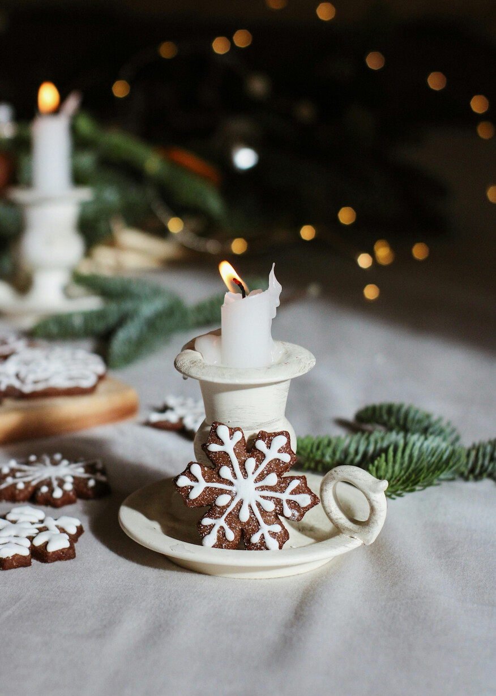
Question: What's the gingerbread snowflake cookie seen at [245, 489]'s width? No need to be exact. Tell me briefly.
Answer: Something like 6 centimeters.

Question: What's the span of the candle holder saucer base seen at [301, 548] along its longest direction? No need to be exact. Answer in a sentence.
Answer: I'd say 11 centimeters.

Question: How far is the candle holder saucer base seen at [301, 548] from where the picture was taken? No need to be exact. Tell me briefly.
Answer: About 45 centimeters.

